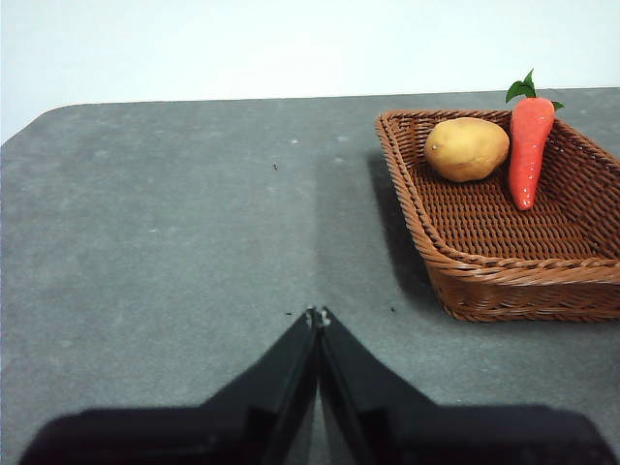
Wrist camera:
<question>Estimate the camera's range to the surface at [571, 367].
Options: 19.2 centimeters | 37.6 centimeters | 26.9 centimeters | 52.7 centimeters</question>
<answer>26.9 centimeters</answer>
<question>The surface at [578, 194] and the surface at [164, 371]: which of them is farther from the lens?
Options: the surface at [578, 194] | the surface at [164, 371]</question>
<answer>the surface at [578, 194]</answer>
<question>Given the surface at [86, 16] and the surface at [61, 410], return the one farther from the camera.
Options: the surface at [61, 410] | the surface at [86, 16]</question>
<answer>the surface at [86, 16]</answer>
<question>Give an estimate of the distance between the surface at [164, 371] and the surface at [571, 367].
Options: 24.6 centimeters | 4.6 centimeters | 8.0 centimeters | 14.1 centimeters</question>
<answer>24.6 centimeters</answer>
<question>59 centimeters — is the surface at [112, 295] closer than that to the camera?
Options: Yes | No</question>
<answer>Yes</answer>
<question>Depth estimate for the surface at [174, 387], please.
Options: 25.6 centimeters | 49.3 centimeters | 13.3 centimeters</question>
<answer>25.6 centimeters</answer>
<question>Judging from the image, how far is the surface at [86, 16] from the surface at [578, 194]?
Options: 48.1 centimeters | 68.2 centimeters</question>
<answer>68.2 centimeters</answer>
